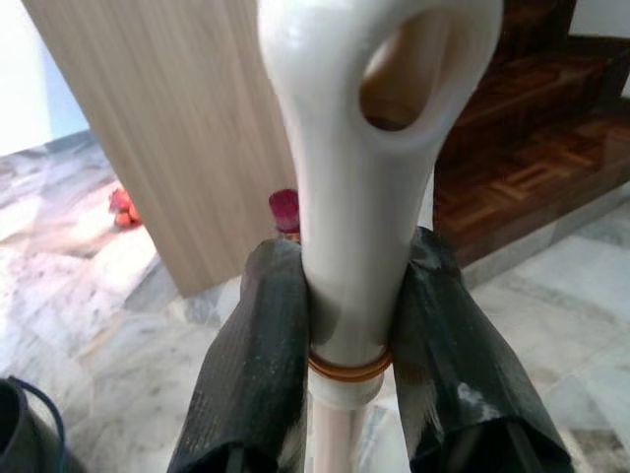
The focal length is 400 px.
Along the camera's viewing axis, the spot at pixel (550, 312) is 990 millimetres out.
The spot at pixel (143, 184) lies at roughly 1029 millimetres from the camera.
In this image, the depth of the spot at pixel (512, 199) is roughly 1062 millimetres.
The spot at pixel (113, 393) lies at roughly 1030 millimetres from the camera.
The spot at pixel (517, 323) has a depth from the camera of 982 millimetres.
